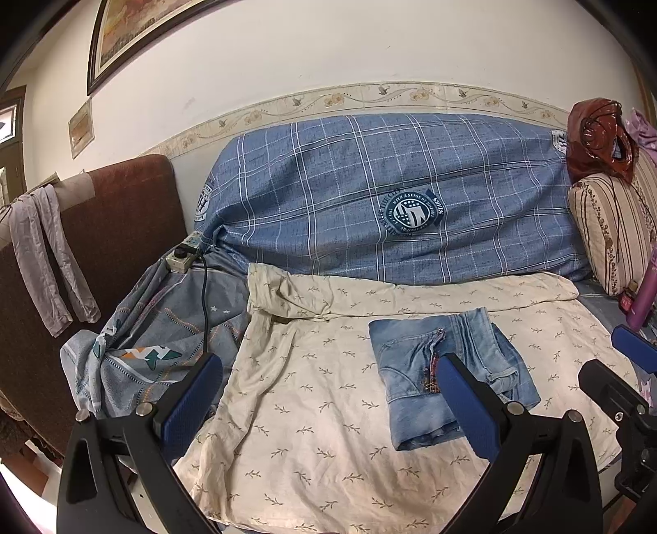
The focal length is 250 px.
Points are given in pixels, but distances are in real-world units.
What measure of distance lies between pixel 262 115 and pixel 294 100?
5.11 inches

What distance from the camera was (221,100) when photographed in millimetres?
726

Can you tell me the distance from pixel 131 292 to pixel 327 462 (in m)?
0.501

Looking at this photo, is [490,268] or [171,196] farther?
[171,196]

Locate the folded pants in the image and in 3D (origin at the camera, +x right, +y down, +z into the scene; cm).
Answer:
(408, 373), at (10.9, 12.2, 30.7)

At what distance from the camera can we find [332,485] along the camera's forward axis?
0.801 feet

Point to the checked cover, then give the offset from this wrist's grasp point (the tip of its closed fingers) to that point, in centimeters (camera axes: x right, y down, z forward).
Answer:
(390, 197), offset (15.6, -24.0, 44.8)

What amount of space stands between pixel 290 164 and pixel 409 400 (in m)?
0.565

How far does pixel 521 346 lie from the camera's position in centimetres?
35.4

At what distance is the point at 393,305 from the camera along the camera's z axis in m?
0.539

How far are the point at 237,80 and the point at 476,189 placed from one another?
2.975ft

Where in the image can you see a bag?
(598,138)

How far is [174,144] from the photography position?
0.815 meters

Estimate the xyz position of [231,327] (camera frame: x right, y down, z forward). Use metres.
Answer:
(-0.187, 0.090, 0.465)

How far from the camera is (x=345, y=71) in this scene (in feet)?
2.140

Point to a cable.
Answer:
(204, 304)

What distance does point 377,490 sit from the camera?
22.7cm

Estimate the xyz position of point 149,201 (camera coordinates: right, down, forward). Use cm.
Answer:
(-66.9, -30.3, 74.2)

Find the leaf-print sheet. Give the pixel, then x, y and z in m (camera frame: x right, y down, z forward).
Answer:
(312,415), at (-0.022, 0.200, 0.341)

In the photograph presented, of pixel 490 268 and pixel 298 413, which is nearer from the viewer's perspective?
pixel 298 413

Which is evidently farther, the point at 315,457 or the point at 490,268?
the point at 490,268

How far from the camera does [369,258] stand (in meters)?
0.594

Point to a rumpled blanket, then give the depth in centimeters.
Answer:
(152, 345), 35.2 centimeters
